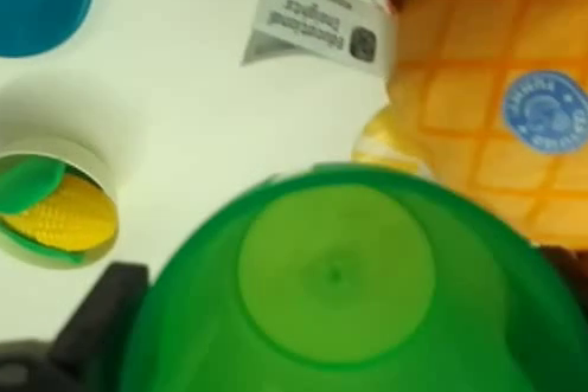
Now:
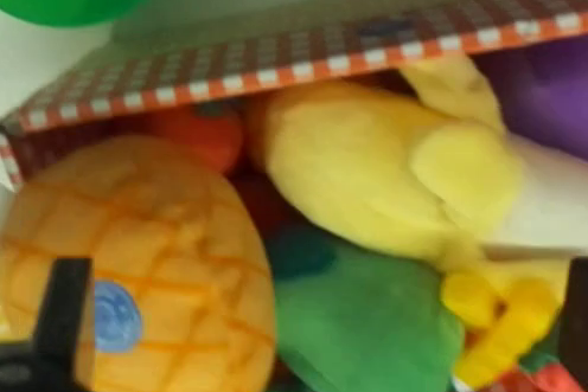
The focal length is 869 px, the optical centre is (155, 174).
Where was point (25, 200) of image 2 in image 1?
[412, 19]
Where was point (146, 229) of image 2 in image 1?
[572, 0]
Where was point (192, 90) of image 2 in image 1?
out of view
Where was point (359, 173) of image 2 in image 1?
out of view
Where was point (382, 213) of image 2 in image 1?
out of view
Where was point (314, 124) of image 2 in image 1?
out of view
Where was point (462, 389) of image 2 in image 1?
out of view
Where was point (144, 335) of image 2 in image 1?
out of view
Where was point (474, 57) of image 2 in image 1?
out of view
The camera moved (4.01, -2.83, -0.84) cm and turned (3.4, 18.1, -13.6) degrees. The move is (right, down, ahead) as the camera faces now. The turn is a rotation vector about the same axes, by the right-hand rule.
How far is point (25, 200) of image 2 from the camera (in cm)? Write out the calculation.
Match in image 1: (412, 19)
Lens distortion: small
Corrected for the turn = (412, 19) rotated by (-3.4, -18.1, 13.6) degrees = (153, 107)
Disparity in x = 153 - 25 = 128 px
Pixels from centre = 153 - 155 = -2 px
Depth = (focal length * move right - pixels from centre * move ahead) / disparity = (869 * 4.01 - (-2) * (-0.84)) / 128 = (3484.69 - 1.68) / 128 = 3483.01 / 128 = 27.2 cm
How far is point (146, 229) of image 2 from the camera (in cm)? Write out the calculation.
Match in image 1: (572, 0)
Lens distortion: small
Corrected for the turn = (572, 0) rotated by (-3.4, -18.1, 13.6) degrees = (290, 129)
Disparity in x = 290 - 146 = 144 px
Pixels from centre = 290 - 155 = 135 px
Depth = (focal length * move right - pixels from centre * move ahead) / disparity = (869 * 4.01 - 135 * (-0.84)) / 144 = (3484.69 - (-113.4)) / 144 = 3598.09 / 144 = 25.0 cm
